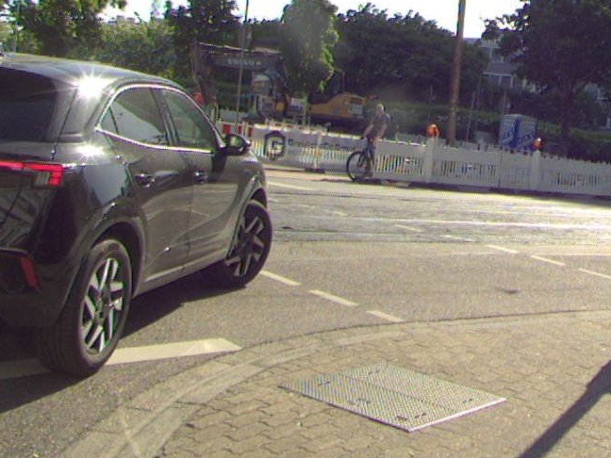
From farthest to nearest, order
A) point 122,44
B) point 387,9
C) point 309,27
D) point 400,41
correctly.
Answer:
point 122,44 > point 387,9 > point 400,41 > point 309,27

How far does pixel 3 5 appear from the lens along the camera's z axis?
42.7 metres

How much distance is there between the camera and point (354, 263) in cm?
947

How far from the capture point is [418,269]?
9.57m

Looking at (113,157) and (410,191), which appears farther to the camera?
(410,191)

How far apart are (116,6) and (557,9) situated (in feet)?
64.7

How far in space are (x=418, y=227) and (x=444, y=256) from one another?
2.66 m

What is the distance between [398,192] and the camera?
2035 centimetres

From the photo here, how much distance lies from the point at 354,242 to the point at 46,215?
6605 mm

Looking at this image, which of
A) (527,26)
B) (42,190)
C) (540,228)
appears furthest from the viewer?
(527,26)

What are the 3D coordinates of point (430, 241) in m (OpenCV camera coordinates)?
(1.55, 0.16, 11.56)

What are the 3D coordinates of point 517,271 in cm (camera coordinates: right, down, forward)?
(228, 46, 993)

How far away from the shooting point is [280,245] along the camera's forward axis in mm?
10217

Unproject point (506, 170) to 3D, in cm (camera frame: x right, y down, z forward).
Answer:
(550, -151, 2504)

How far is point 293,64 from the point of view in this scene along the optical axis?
3069 centimetres

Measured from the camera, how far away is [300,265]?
898cm

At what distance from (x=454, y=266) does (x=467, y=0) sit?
26.5 m

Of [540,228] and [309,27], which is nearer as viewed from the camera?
[540,228]

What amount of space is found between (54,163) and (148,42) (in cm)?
7418

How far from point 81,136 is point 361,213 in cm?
967

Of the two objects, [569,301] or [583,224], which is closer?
[569,301]

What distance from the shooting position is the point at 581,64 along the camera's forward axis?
37964mm

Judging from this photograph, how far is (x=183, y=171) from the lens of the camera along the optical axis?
6.19 m
